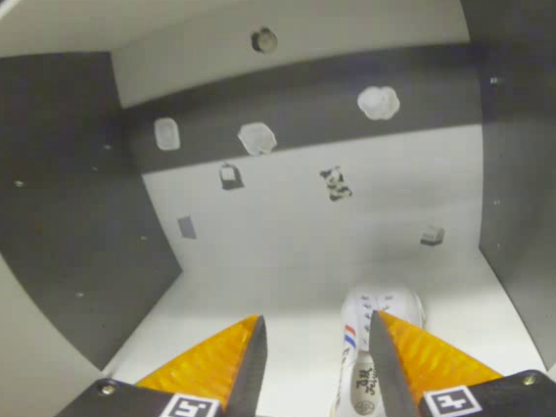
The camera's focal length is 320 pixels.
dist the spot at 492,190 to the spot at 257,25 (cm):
39.5
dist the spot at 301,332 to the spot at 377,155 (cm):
27.6
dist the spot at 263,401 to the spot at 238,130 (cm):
38.2
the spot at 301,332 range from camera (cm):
36.5
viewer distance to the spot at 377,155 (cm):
39.1
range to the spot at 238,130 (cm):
41.6
